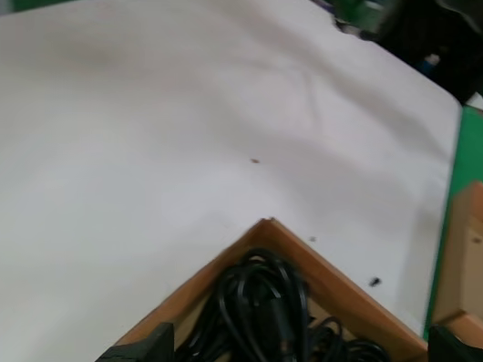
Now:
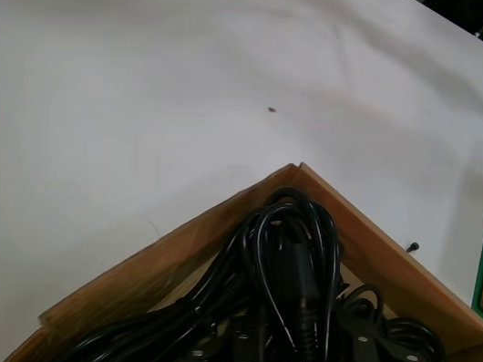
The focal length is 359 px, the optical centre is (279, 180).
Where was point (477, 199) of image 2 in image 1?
[427, 234]
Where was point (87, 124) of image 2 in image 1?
[96, 182]
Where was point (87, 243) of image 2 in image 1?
[104, 291]
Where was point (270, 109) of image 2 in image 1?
[252, 160]
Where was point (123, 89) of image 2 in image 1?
[125, 147]
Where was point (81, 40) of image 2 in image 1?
[85, 100]
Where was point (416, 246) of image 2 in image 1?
[377, 280]
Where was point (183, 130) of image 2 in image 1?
[179, 184]
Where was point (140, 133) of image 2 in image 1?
[143, 188]
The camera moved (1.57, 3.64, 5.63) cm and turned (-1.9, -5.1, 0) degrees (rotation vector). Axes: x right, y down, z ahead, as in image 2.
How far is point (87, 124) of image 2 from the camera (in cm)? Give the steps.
Match in image 1: (96, 182)
Lens distortion: small
Without the rotation = (96, 182) rotated by (1.9, 5.1, 0) degrees = (135, 170)
Shift in x = 135 - 87 = 48 px
Pixels from centre = 135 - 279 = -144 px
Depth = (focal length · move right - pixels from centre · move ahead) / shift = (359 · 1.57 - (-144) · 5.63) / 48 = (563.63 - (-810.72)) / 48 = 1374.35 / 48 = 28.6 cm
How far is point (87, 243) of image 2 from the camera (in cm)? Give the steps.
Match in image 1: (104, 291)
Lens distortion: small
Without the rotation = (104, 291) rotated by (1.9, 5.1, 0) degrees = (143, 274)
Shift in x = 143 - 87 = 56 px
Pixels from centre = 143 - 279 = -136 px
Depth = (focal length · move right - pixels from centre · move ahead) / shift = (359 · 1.57 - (-136) · 5.63) / 56 = (563.63 - (-765.68)) / 56 = 1329.31 / 56 = 23.7 cm
